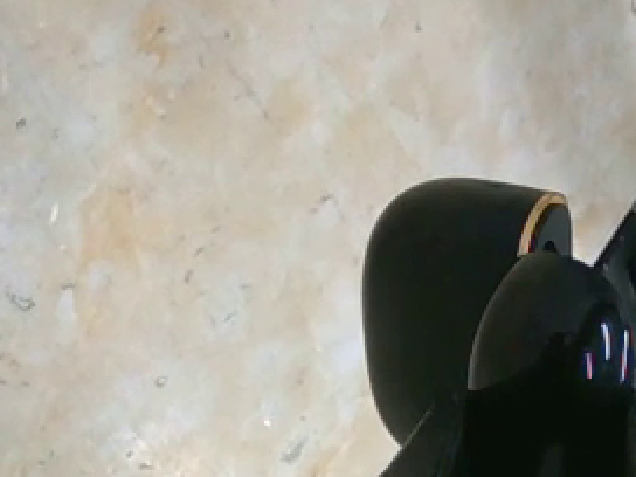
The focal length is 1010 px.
**Question:** Is the spot at (592,171) in excess of 20 cm from the lens?
**Answer:** Yep

**Question:** what depth is the spot at (452,40) at
Round it.
**Answer:** 35 cm

**Question:** Which of these is closer to the viewer: the spot at (431,59) or the spot at (459,391)?
**Answer:** The spot at (459,391)

**Question:** How far is the spot at (560,75) from me, looking through this camera? Round it.
**Answer:** 41 cm

**Question:** What is the depth value of the spot at (192,305)? Round it.
**Answer:** 29 cm

**Question:** dist the spot at (592,171) to the spot at (192,305)? Round it.
**Answer:** 22 cm

